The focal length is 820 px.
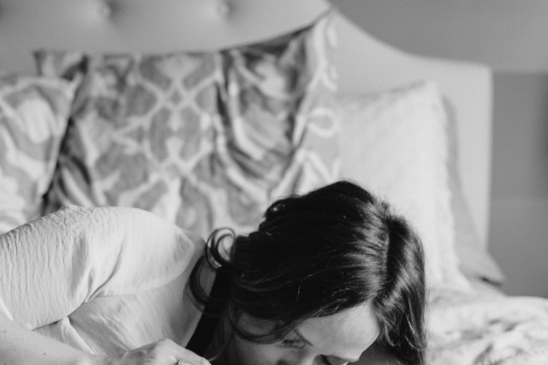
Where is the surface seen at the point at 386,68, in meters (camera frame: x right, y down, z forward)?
(0.31, -0.32, 2.30)

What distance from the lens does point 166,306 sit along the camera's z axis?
1.18 m

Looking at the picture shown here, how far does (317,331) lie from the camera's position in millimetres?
1097

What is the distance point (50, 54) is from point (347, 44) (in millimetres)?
836

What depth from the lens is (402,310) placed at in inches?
45.9

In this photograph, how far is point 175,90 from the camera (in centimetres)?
178

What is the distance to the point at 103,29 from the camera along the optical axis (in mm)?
2224

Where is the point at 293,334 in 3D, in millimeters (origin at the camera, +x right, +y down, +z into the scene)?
(27, 209, 1107)

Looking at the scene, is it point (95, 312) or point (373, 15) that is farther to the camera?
point (373, 15)

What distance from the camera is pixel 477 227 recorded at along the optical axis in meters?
2.29

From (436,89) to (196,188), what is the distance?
722 millimetres

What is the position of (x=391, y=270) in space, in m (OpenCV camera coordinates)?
(0.17, 0.12, 1.15)

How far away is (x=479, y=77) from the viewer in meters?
2.30

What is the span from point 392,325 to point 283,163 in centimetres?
61

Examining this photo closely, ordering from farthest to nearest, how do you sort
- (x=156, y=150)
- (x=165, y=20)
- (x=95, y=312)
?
1. (x=165, y=20)
2. (x=156, y=150)
3. (x=95, y=312)

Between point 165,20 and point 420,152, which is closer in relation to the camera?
point 420,152

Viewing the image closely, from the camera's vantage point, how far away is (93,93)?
70.8 inches

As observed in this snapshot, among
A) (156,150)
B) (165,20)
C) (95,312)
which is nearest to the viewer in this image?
(95,312)

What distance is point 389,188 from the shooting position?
5.88 ft

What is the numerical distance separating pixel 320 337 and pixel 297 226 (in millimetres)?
158

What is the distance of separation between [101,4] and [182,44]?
25 cm

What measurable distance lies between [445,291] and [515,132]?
3.14 ft

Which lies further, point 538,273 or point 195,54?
point 538,273
